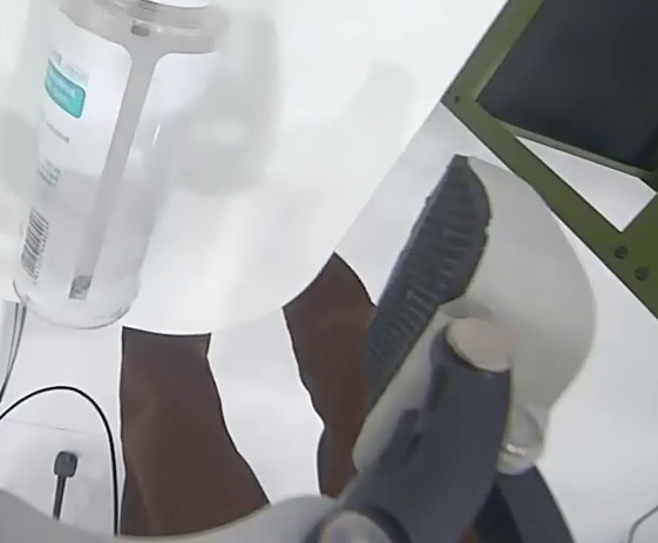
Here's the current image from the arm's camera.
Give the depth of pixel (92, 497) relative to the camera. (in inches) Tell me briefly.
Roughly 57.0 inches.

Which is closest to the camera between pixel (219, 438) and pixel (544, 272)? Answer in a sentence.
Pixel (544, 272) is closer.

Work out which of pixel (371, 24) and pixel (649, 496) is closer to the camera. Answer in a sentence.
It's pixel (371, 24).

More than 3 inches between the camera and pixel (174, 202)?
Yep

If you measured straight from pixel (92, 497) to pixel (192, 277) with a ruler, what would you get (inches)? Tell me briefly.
About 58.7 inches.

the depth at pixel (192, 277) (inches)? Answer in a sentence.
Its depth is about 7.8 inches.

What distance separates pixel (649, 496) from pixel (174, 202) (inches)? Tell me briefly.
Just about 92.2 inches.

